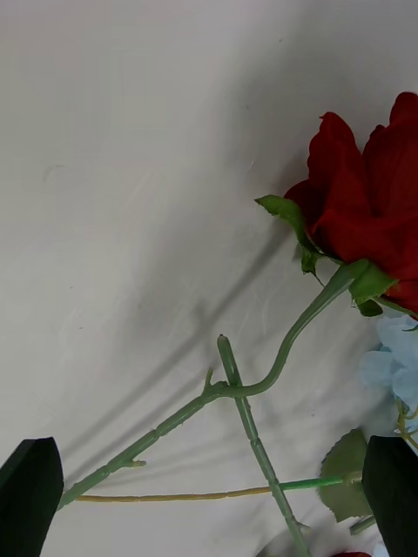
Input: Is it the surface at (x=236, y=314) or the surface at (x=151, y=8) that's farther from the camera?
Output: surface at (x=236, y=314)
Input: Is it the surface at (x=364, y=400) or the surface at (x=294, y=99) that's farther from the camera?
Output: surface at (x=364, y=400)
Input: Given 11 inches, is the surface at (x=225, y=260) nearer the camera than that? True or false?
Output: True.
